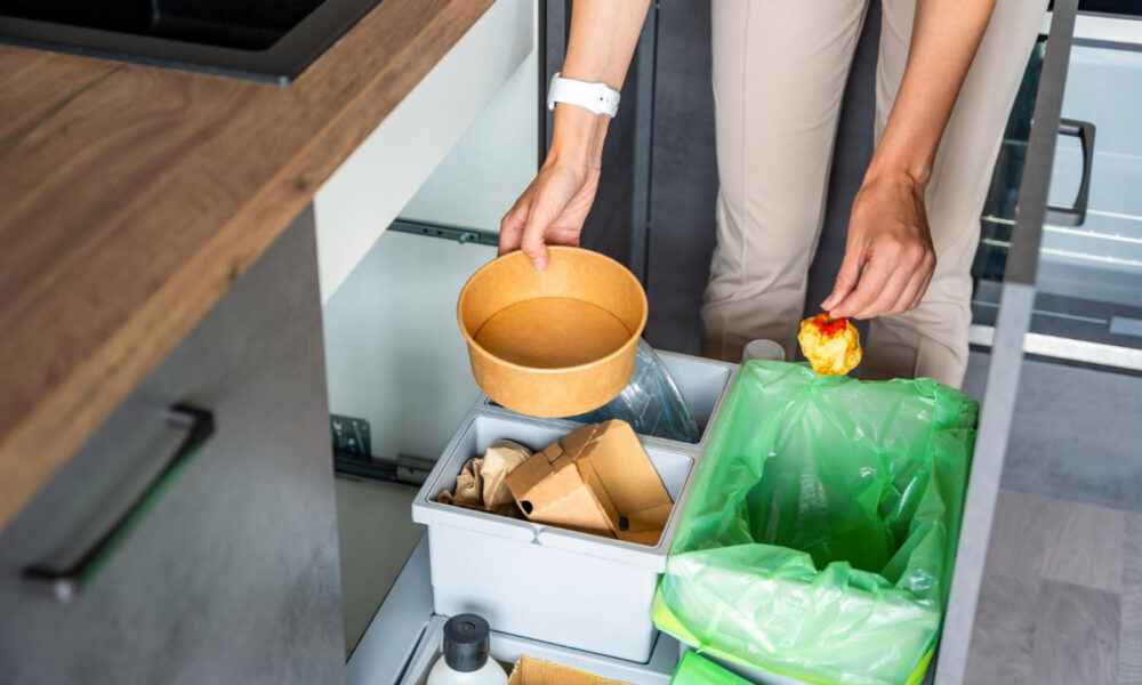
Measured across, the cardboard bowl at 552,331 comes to fifteen centimetres.
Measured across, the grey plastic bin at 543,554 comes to twenty centimetres.
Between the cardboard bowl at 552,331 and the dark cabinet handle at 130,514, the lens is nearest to the dark cabinet handle.
